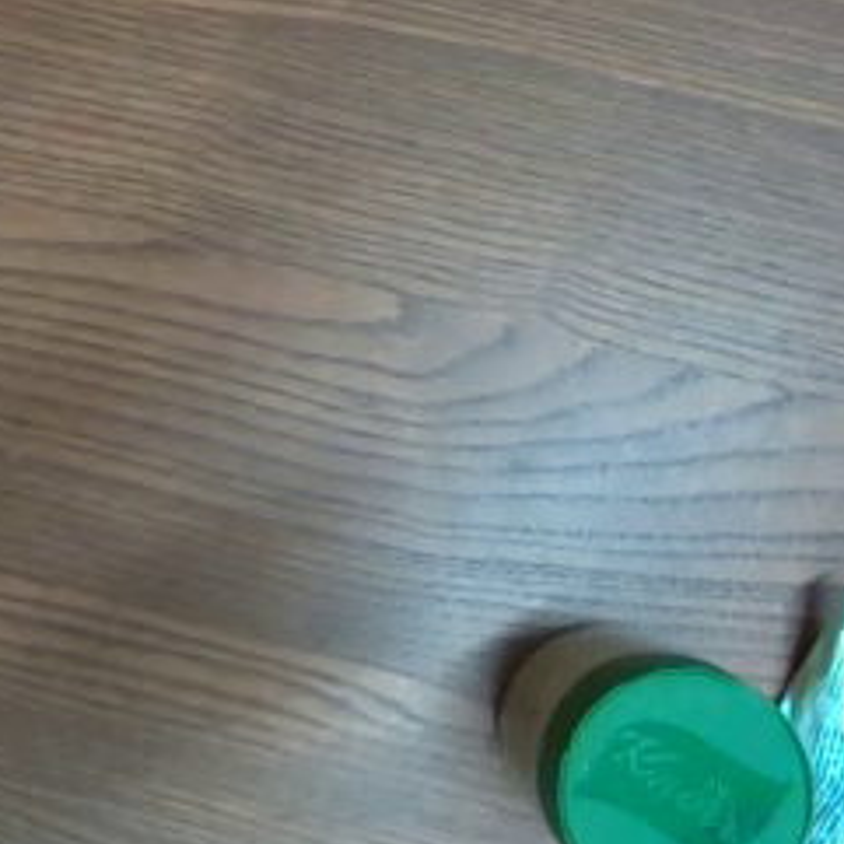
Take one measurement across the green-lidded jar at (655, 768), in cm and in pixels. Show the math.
True size ≈ 6.4 cm
Opposite edges: (557, 837), (761, 695)
Size in the image = √((761 − 557)² + (837 − 695)²) = 249 px
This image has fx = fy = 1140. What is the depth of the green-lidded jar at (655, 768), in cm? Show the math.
Depth = focal length × true size / size in the image = 1140 × 6.4 / 249 = 29.3 cm
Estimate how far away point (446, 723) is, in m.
0.376
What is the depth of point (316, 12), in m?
0.387
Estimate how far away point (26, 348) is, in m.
0.386
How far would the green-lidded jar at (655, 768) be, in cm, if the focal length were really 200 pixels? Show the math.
Depth = focal length × true size / size in the image = 200 × 6.4 / 249 = 5.1 cm
